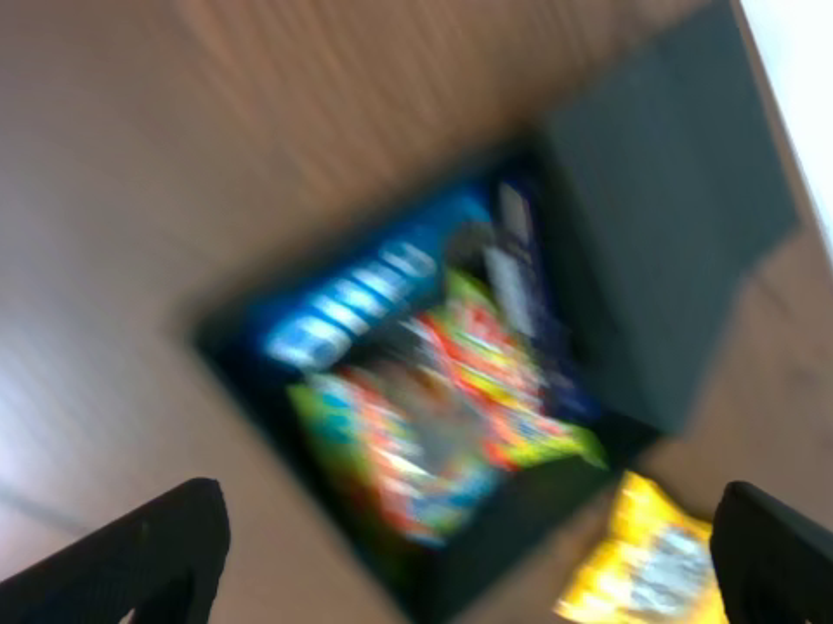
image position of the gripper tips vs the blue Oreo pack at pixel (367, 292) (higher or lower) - Lower.
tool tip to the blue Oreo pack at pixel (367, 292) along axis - 18.0 cm.
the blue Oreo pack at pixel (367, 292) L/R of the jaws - Left.
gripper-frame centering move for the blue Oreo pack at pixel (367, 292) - 4.8 cm left / 3.9 cm down.
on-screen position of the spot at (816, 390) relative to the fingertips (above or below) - Above.
